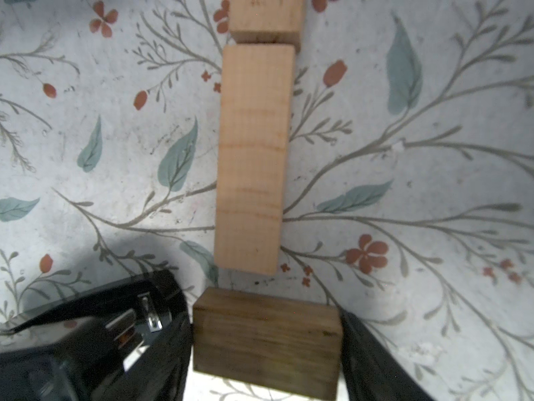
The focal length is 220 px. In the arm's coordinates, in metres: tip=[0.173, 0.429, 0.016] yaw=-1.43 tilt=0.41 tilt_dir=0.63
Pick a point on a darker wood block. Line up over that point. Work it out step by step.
Darker wood block: pixel (265, 342)
Spot straight below the gripper: (269, 324)
Gap right in the image ≈ 0.001 m
Gap up in the image ≈ 0.000 m
Image right, in the arm's axes = (cos(yaw), sin(yaw)) = (cos(-1.43), sin(-1.43)) = (0.140, -0.990)
Image up, in the arm's axes = (-sin(yaw), cos(yaw)) = (0.990, 0.140)
Move = gap right * image right + gap up * image up = 0.001 * (0.140, -0.990) + 0.000 * (0.990, 0.140) = (0.000, -0.001) m
Goal = tip + move = (0.173, 0.429) + (0.000, -0.001) = (0.173, 0.428) m
Distance to move = sqrt(0.000^2 + (-0.001)^2) = 0.001 m
Lined up before moving (within 0.02 m)? 0.001 < 0.02, so yes
